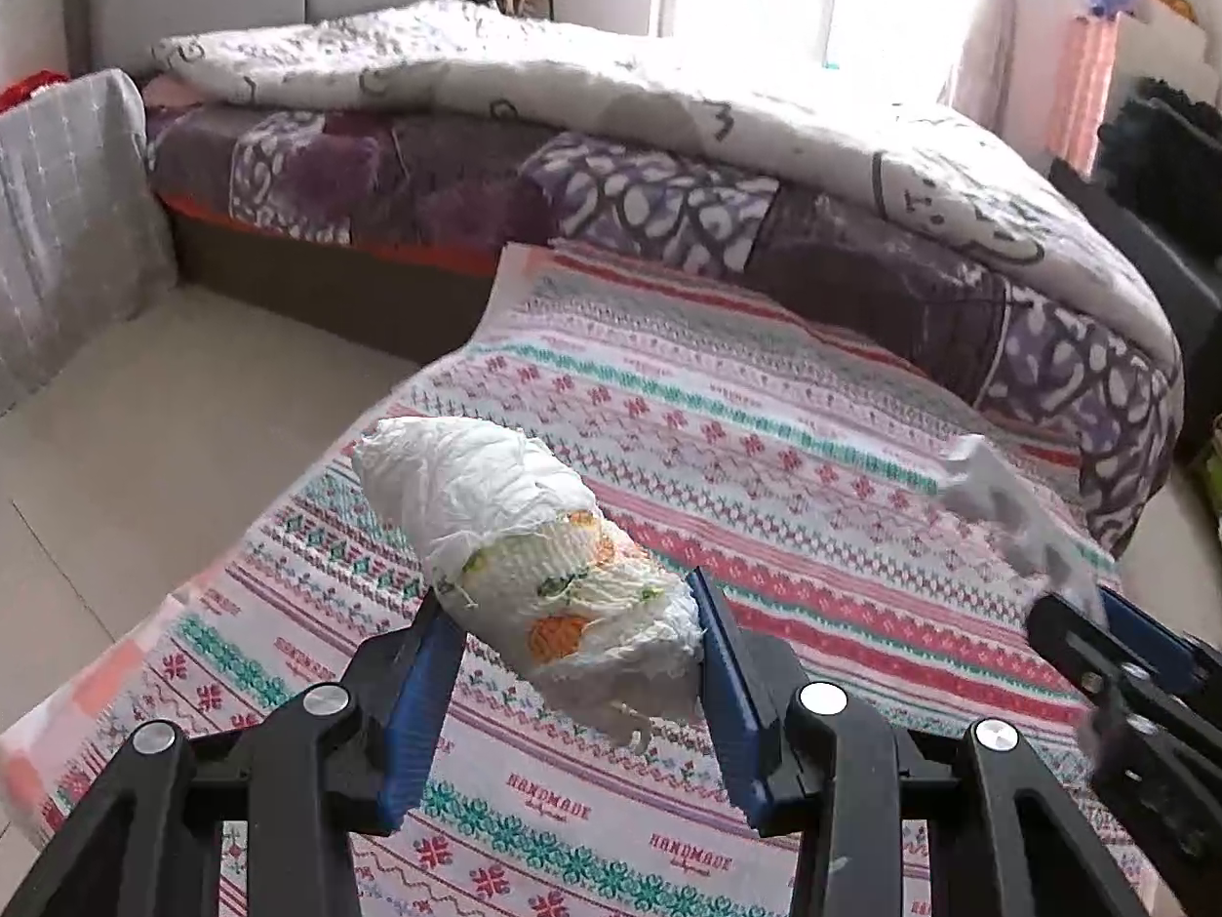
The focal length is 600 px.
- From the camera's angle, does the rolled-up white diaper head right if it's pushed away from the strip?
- no
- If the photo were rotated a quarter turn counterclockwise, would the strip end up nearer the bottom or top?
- top
